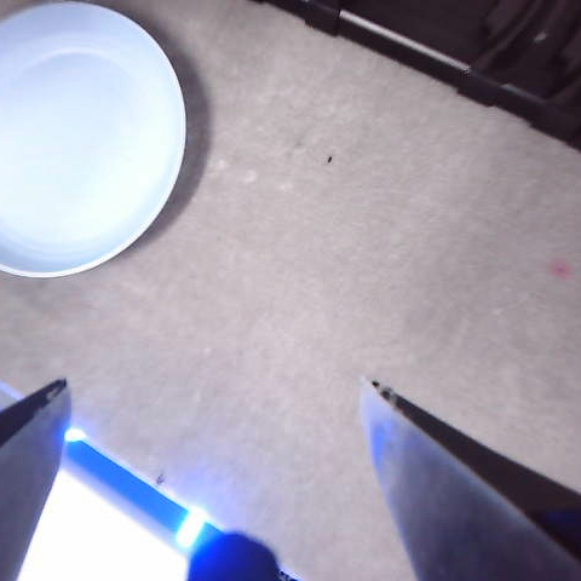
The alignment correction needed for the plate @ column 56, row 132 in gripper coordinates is 0.127 meters to the left and 0.033 meters up.
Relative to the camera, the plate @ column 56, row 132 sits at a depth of 0.411 meters.
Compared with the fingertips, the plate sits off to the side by 0.127 meters to the left.
